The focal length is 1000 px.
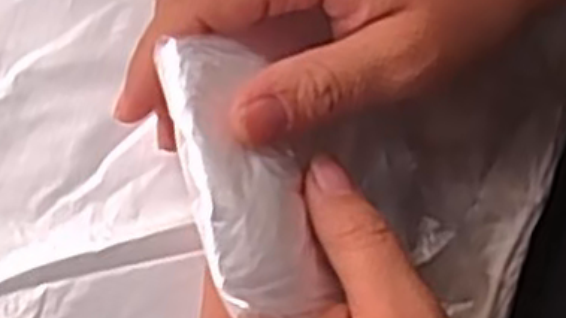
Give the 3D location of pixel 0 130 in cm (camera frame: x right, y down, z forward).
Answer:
(-8.8, -0.9, 31.0)

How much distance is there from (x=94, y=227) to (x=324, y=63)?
91mm

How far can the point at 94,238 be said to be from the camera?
0.304 metres

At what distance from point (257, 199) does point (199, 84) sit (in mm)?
35

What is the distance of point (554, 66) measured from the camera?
33.4 cm

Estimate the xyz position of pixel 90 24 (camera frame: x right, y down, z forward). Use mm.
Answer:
(-61, -43, 315)

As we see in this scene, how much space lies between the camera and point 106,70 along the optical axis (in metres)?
0.313

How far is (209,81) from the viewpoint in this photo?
0.878ft

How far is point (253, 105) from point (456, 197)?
0.090m

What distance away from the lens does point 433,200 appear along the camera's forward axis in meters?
0.318

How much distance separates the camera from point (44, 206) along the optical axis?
1.003 feet

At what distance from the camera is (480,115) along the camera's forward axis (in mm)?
328

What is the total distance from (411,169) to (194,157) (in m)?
0.087

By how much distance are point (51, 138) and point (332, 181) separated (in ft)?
0.305

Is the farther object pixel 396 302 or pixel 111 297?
pixel 111 297

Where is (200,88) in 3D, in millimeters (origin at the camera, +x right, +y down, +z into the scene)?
(-22, -19, 265)

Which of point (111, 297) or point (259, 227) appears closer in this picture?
point (259, 227)

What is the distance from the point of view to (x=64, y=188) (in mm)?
307

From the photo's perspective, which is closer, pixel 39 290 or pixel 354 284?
pixel 354 284

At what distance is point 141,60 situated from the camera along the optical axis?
0.916 ft

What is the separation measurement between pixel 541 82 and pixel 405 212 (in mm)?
66
